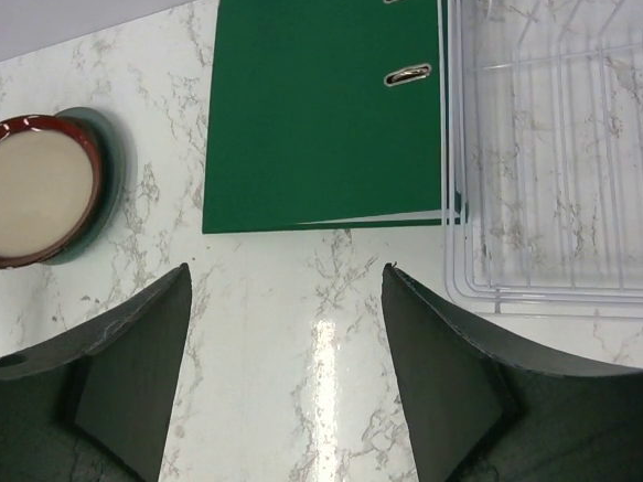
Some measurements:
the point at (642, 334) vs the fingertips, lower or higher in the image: lower
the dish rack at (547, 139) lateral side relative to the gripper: right
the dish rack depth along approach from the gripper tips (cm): 21.1
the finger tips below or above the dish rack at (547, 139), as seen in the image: below
